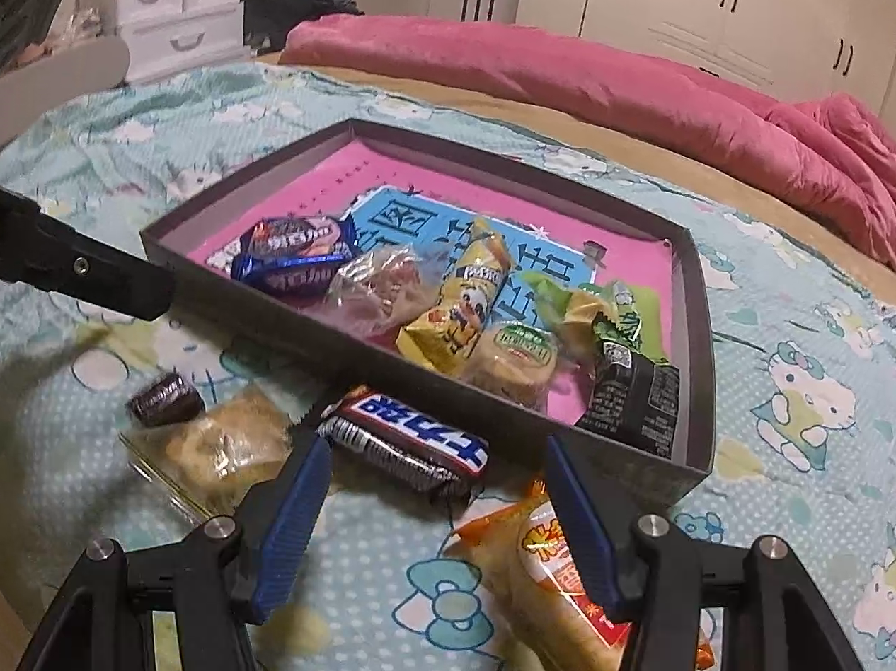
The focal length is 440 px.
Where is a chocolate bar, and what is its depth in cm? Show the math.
Pixel: (405, 435)
Edge pixels: (325, 409), (479, 479)
Span in the image = √((479 − 325)² + (479 − 409)²) = 169 px
Actual span ≈ 6.3 cm
Distance = focal length × actual span / span in the image = 440 × 6.3 / 169 = 16.4 cm
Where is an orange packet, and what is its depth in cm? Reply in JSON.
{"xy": [551, 597], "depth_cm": 11.4}
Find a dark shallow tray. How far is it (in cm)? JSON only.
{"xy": [695, 329], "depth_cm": 22.1}
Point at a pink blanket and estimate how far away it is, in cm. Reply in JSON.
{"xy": [657, 89], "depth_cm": 54.8}
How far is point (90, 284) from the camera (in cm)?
9.7
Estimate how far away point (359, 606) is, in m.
0.12
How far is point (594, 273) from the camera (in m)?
0.28
